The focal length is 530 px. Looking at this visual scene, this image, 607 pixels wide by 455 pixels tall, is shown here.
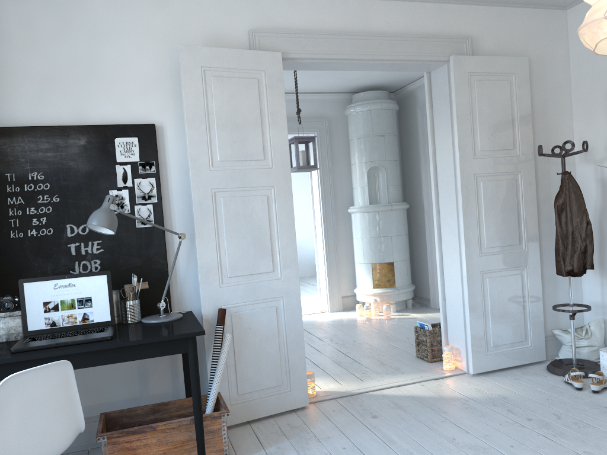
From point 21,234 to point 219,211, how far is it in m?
1.12

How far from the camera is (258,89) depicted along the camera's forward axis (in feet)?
10.9

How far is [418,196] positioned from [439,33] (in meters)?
3.14

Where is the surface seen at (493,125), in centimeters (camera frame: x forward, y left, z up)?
(389, -141, 83)

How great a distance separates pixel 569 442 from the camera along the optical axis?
8.98ft

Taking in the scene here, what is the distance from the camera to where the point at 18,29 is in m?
3.00

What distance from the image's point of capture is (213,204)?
3.20 m

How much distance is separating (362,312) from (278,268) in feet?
10.5

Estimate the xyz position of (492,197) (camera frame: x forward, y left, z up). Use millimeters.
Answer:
(3896, -1404, 293)

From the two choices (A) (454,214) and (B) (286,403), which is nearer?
(B) (286,403)

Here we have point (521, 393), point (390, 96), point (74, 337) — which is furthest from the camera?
point (390, 96)

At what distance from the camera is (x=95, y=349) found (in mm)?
2429

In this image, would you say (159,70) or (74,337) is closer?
(74,337)

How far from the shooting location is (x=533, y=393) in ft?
11.3

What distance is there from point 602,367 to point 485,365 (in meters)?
0.77

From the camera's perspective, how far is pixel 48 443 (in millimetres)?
1964

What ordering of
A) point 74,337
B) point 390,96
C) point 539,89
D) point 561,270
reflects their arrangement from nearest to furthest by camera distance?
point 74,337 → point 561,270 → point 539,89 → point 390,96

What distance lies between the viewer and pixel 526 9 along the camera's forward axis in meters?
4.06

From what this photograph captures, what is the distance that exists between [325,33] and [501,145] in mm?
1546

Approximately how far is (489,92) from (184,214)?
238 centimetres

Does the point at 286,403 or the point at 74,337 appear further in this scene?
the point at 286,403

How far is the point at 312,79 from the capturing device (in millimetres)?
5951

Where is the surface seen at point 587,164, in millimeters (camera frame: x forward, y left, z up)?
(4123, -2225, 566)
